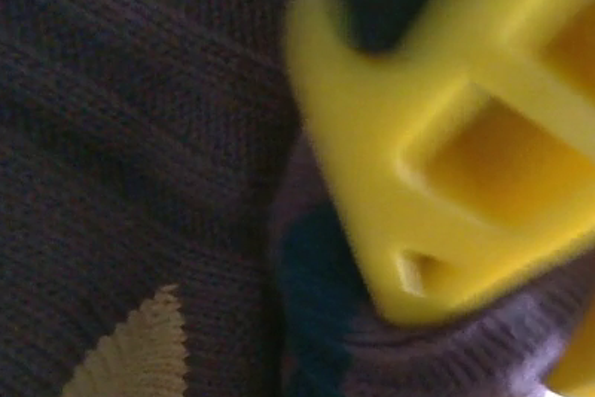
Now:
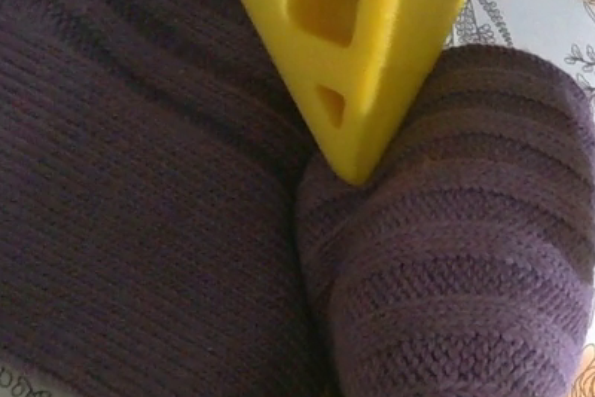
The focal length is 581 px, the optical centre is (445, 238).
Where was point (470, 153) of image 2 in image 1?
moved
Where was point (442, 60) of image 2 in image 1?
moved
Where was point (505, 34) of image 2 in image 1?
out of view
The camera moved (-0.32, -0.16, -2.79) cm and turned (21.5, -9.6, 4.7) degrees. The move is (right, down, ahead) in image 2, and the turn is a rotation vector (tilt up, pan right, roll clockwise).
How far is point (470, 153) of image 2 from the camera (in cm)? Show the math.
Same point in image 1: it moved, so can't triangulate
Estimated depth ~ 8.6 cm
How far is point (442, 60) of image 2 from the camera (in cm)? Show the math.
Same point in image 1: it moved, so can't triangulate
Estimated depth ~ 10.0 cm
